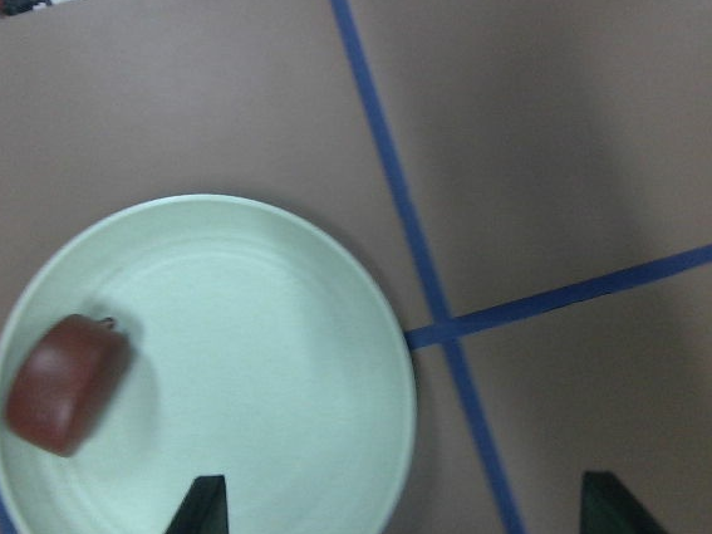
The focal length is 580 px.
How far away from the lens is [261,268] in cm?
29.8

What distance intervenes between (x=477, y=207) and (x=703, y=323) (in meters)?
0.129

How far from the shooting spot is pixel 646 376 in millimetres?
292

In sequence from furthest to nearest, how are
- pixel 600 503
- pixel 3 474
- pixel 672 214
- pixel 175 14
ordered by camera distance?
pixel 175 14
pixel 672 214
pixel 3 474
pixel 600 503

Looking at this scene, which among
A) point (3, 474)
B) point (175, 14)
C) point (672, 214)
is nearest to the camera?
point (3, 474)

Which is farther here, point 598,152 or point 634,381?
point 598,152

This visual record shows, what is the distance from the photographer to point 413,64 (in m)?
0.324

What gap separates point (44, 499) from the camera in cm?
27.8

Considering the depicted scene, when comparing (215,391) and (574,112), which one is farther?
(574,112)

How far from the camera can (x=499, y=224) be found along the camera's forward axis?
1.007 feet

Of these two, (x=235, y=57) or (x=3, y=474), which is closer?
(x=3, y=474)

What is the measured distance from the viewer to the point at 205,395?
0.291 m

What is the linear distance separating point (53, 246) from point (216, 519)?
22.6 centimetres

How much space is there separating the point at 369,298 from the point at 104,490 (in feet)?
0.526

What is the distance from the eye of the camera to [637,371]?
0.292 meters

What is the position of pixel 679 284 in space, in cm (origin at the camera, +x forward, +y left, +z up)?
(30.0, -16.8, -0.9)

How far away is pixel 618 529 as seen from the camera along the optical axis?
0.124 metres

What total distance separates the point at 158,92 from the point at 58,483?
21.0 centimetres

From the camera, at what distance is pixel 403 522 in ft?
0.918

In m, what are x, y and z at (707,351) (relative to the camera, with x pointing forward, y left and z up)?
(0.293, -0.179, -0.043)

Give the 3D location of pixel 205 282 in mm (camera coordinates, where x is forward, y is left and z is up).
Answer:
(299, 78, -8)

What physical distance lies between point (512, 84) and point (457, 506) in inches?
8.80

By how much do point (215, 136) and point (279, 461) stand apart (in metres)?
0.175
